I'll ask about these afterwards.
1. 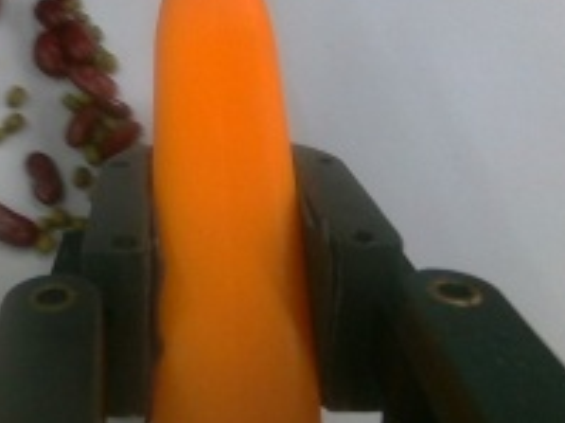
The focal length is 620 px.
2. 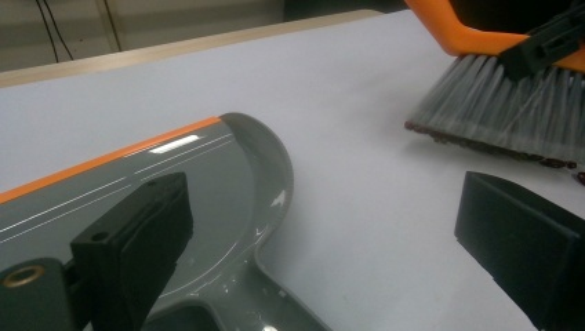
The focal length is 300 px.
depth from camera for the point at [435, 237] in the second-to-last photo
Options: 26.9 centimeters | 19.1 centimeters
19.1 centimeters

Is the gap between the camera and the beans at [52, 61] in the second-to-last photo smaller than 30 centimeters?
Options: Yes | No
Yes

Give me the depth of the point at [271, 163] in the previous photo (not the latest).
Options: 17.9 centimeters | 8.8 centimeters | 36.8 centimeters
8.8 centimeters

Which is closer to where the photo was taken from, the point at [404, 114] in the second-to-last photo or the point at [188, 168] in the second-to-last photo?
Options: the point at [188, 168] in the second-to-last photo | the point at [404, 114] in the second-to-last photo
the point at [188, 168] in the second-to-last photo

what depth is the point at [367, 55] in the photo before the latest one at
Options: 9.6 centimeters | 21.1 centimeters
21.1 centimeters

